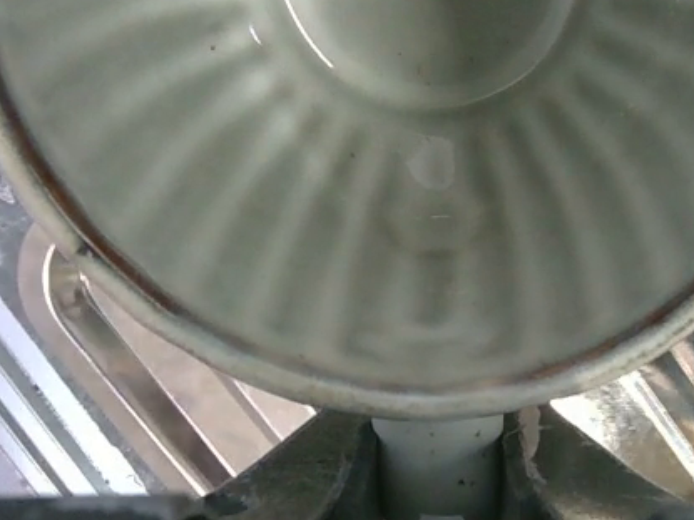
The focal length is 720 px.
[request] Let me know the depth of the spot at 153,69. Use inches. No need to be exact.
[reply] The depth is 4 inches.
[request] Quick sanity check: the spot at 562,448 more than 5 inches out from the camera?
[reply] no
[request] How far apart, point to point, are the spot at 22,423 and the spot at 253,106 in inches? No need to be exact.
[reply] I get 10 inches.
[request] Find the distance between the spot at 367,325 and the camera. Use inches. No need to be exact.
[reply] About 4 inches from the camera.
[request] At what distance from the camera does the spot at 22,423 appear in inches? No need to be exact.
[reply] The camera is 13 inches from the spot at 22,423.
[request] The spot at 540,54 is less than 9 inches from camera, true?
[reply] yes
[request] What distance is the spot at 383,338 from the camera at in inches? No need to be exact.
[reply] 4 inches.
